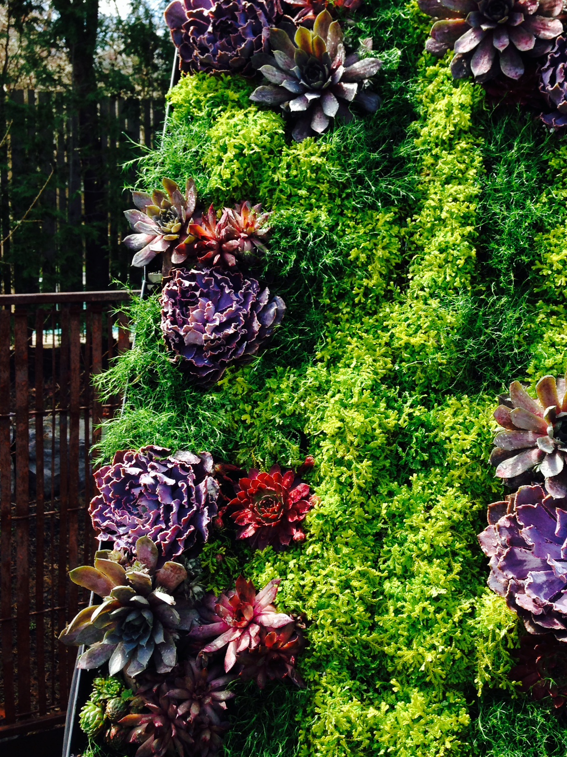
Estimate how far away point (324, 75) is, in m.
1.109
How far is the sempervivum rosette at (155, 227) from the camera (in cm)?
110.9
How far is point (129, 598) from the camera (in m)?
0.926
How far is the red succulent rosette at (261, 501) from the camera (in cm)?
101.4
